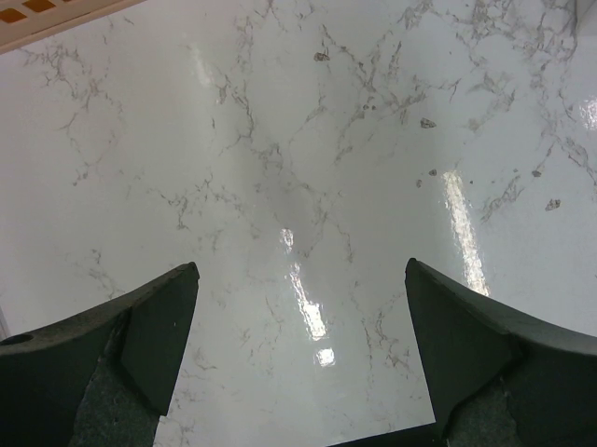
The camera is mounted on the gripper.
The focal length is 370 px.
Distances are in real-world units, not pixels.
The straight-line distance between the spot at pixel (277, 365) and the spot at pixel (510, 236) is nineteen centimetres.
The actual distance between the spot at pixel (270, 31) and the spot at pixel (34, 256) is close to twenty-four centimetres.
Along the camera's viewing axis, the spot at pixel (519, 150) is twenty-five centimetres out.
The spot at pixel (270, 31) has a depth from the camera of twenty-five centimetres.
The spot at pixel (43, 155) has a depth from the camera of twenty-seven centimetres.
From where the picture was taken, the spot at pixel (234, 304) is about twenty-seven centimetres away.
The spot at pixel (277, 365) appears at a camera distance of twenty-eight centimetres.
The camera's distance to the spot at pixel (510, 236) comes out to twenty-six centimetres.
